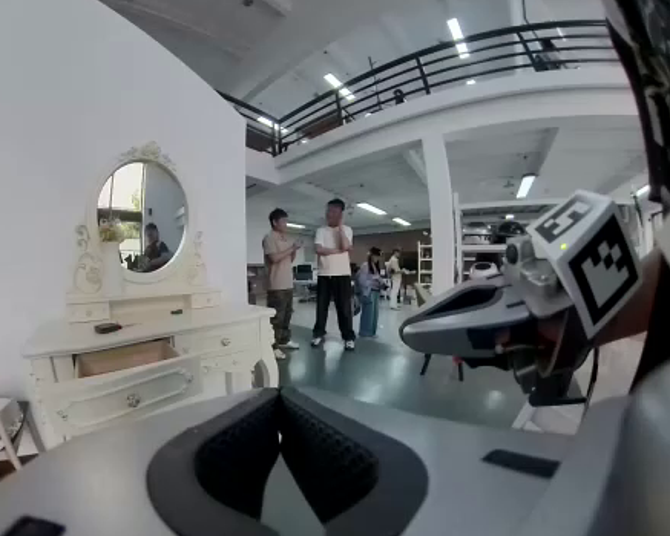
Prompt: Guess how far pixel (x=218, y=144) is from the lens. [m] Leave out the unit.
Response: 1.2

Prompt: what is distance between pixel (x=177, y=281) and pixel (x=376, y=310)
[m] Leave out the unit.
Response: 3.1

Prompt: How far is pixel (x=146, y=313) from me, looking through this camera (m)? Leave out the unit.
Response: 0.8

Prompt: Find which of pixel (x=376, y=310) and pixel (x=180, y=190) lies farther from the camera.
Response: pixel (x=376, y=310)

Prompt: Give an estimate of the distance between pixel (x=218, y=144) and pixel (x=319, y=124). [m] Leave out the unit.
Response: 2.9

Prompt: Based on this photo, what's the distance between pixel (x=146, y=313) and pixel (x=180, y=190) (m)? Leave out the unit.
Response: 0.7

